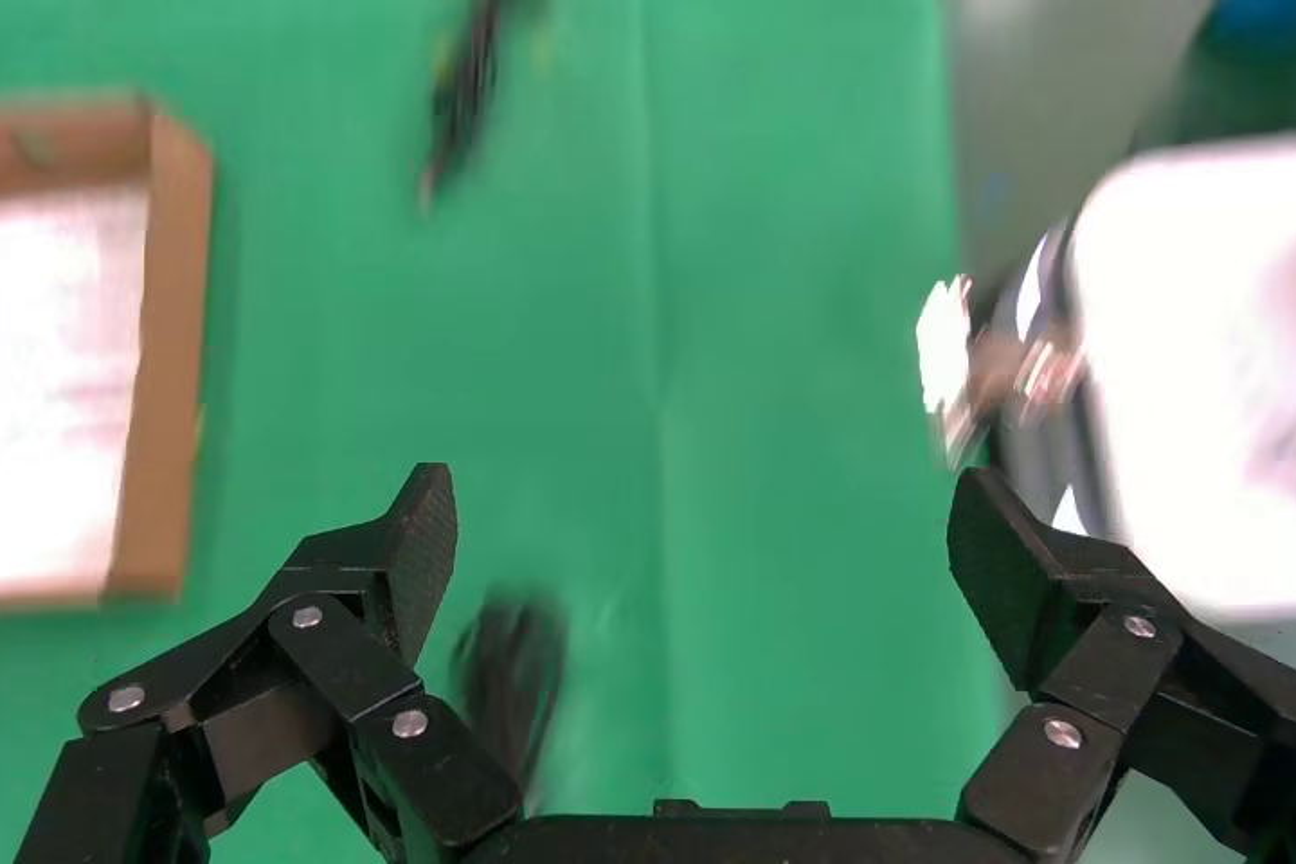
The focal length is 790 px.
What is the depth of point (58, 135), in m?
0.387
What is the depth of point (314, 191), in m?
0.406
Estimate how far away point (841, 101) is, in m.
0.397
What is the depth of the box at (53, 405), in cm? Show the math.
True span ≈ 24.4 cm
Opposite edges: (53, 602), (54, 101)
Span in the image = sqrt((54 - 53)^2 + (602 - 101)^2) = 501 px
Depth = focal length * true span / span in the image = 790 * 24.4 / 501 = 38.5 cm
